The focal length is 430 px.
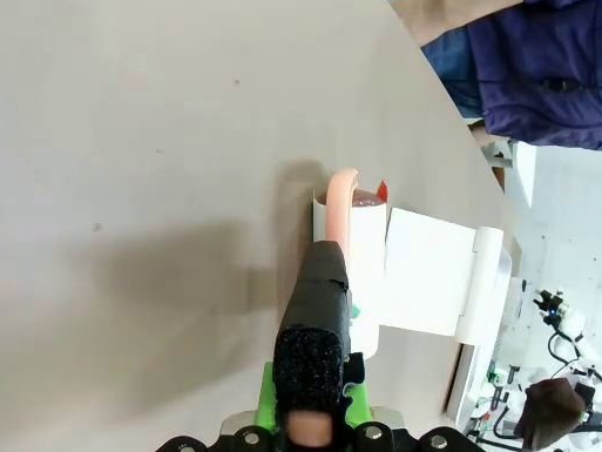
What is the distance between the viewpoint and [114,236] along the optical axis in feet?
0.520

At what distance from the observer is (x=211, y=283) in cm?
20.6

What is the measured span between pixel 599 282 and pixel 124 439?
396.1cm

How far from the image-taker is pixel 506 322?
7.993 ft

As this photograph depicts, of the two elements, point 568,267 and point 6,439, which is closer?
point 6,439

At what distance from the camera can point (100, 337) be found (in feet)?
0.512

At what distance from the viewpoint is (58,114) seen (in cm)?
13.2

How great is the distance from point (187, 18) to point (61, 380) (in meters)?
0.163

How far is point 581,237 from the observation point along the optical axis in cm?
322.8

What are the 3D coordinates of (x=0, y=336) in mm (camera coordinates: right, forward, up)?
(-106, 121, -38)

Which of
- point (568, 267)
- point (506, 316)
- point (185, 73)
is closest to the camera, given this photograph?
point (185, 73)

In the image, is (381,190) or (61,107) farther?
(381,190)

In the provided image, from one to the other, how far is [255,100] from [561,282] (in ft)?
12.812

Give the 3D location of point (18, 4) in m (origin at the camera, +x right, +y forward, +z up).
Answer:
(-0.096, 0.110, 0.079)

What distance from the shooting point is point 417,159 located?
0.404 m

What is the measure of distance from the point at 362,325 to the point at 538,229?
387.3 cm

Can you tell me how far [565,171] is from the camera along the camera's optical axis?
11.122 feet
